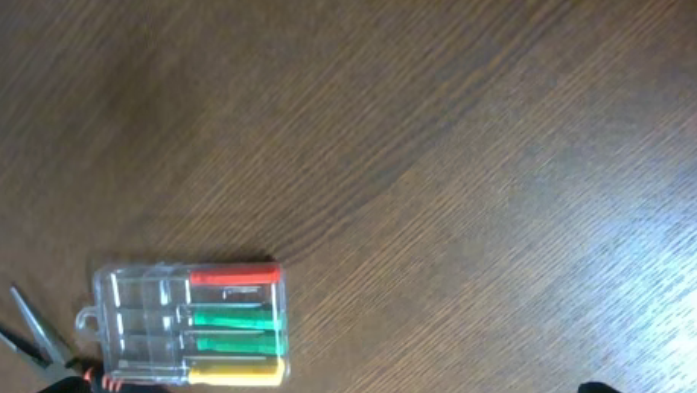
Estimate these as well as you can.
Taking depth into account, the surface at (x=375, y=143) and the surface at (x=486, y=255) are 3.4 in apart.
The surface at (x=140, y=290) lies at roughly 11.6 in from the camera.
Seen from the camera, the surface at (x=37, y=52) lies at a depth of 11.3 in.
The distance from the surface at (x=37, y=52) to the surface at (x=140, y=290) is 6.0 in.
The distance of the surface at (x=385, y=116) from the surface at (x=346, y=238) is about 2.8 in.
